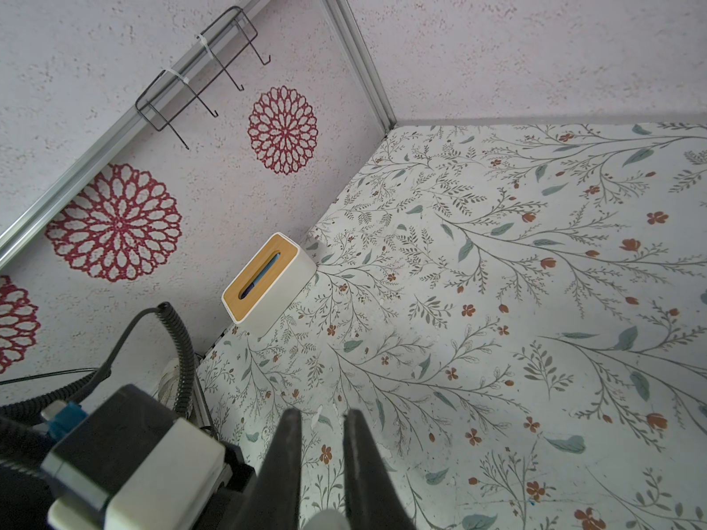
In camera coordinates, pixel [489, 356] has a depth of 356 millimeters.
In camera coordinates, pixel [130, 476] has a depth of 86 millimeters.
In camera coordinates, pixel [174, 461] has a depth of 93 millimeters.
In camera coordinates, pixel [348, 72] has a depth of 696 millimeters.
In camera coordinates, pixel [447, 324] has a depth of 400 millimeters.
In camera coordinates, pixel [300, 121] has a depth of 660 millimeters.
